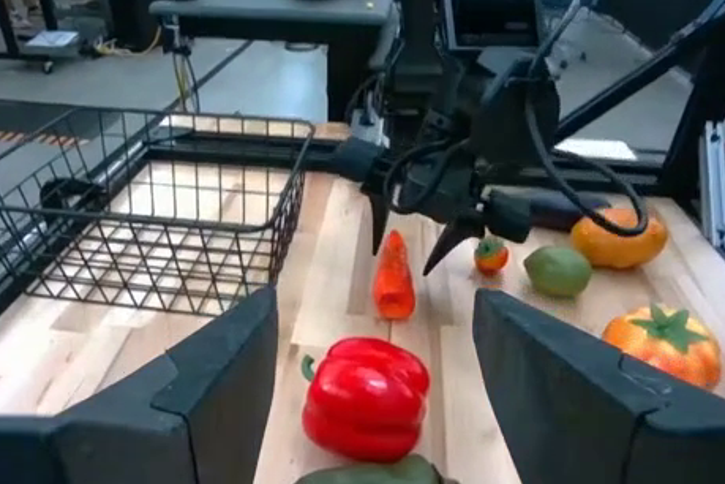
direction to move the red pepper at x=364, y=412 to reach the basket at x=149, y=170, left or right: left
In image terms, the vertical direction the red pepper must move to reach the basket at x=149, y=170 is up.
the red pepper is the destination; in depth from the camera, the basket at x=149, y=170 goes closer
